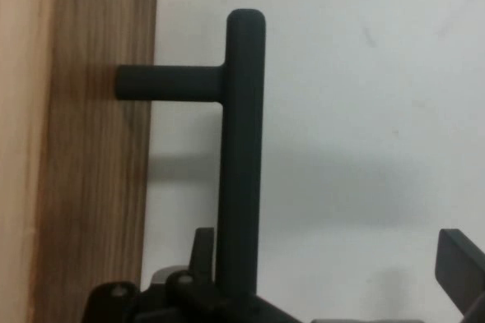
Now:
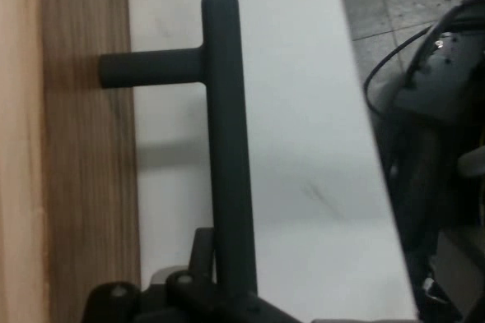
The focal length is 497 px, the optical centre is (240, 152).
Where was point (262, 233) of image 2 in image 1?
hidden
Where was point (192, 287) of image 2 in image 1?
on the gripper
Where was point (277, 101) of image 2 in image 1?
out of view
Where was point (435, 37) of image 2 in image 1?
out of view
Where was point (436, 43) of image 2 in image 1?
out of view
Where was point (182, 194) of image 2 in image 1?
[379, 214]
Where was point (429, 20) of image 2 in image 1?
out of view
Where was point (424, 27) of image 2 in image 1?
out of view
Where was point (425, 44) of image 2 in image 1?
out of view
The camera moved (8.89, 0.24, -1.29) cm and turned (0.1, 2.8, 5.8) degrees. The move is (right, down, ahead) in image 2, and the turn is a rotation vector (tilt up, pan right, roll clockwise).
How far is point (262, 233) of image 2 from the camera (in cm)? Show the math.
In image 1: hidden, so can't triangulate
Estimated depth ≈ 25.6 cm
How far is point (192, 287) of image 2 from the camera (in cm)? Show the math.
In image 1: it moves with the camera, so can't triangulate
Estimated depth ≈ 12.2 cm
